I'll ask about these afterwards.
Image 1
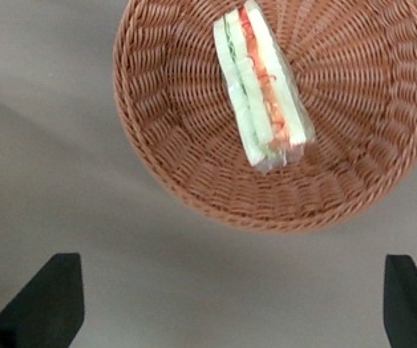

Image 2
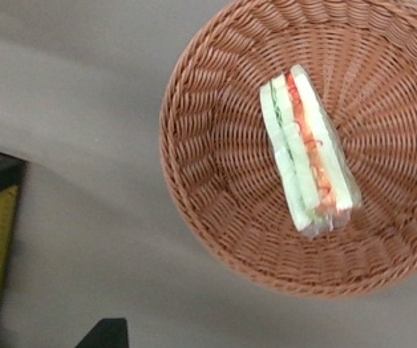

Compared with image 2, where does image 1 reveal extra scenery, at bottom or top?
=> bottom
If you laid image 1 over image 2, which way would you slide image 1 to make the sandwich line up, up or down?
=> down
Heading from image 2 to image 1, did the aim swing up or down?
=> down
